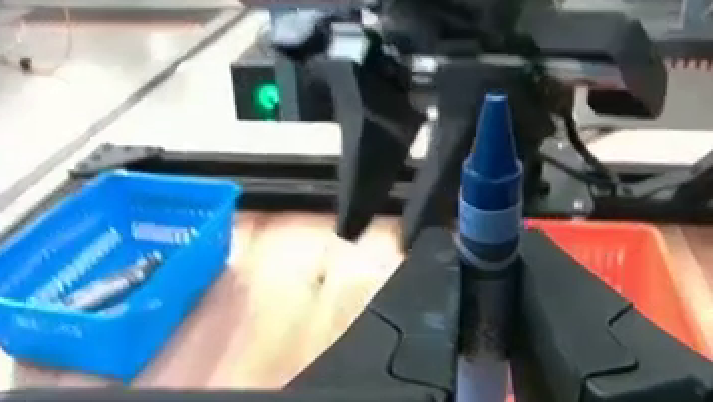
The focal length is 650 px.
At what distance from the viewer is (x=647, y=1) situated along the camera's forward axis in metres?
4.224

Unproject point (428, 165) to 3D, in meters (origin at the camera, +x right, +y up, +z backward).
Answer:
(0.028, 0.014, -0.251)

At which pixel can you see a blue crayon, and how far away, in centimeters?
(487, 193), 8.5 centimeters

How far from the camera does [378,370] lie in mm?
62

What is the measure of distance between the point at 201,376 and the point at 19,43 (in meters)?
4.457

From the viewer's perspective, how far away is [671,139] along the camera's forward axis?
0.615 m

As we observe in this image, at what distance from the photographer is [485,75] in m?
0.232

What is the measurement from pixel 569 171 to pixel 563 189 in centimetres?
2.4

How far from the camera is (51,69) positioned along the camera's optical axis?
12.204 ft

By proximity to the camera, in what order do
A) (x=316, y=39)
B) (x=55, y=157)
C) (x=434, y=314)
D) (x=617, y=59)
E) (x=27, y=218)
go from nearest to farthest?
(x=434, y=314) → (x=617, y=59) → (x=316, y=39) → (x=27, y=218) → (x=55, y=157)

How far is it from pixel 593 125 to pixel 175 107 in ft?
8.820

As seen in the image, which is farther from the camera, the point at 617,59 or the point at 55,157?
the point at 55,157

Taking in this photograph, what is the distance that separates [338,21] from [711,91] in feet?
10.888

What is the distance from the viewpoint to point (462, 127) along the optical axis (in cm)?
24.4

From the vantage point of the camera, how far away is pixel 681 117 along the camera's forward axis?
109.85 inches

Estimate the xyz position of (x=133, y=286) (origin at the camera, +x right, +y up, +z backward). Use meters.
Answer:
(-0.152, -0.058, -0.469)

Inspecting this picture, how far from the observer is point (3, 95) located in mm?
3391

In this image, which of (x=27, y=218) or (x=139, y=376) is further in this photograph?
(x=27, y=218)
